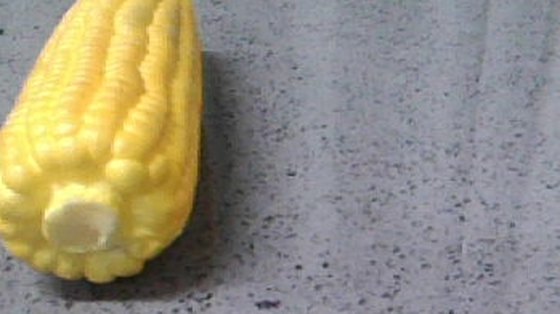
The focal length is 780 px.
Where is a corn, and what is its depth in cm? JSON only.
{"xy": [95, 154], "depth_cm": 18.0}
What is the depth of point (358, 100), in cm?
30.7
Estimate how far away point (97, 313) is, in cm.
20.1
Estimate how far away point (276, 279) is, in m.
0.215
